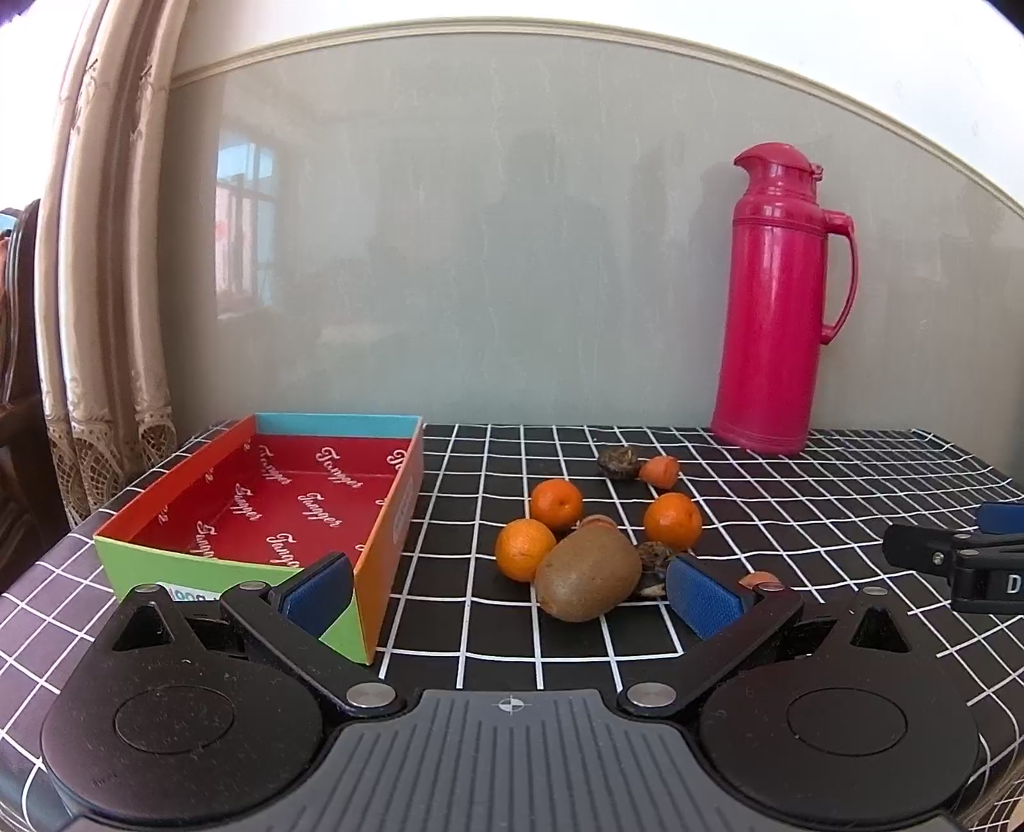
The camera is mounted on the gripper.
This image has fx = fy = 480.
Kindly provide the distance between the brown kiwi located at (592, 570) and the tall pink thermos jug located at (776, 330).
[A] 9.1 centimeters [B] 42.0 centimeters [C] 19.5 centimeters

[B]

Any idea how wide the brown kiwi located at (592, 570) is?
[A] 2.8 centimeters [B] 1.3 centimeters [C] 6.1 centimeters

[C]

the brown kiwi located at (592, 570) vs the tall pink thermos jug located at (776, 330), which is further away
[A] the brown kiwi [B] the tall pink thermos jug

[B]

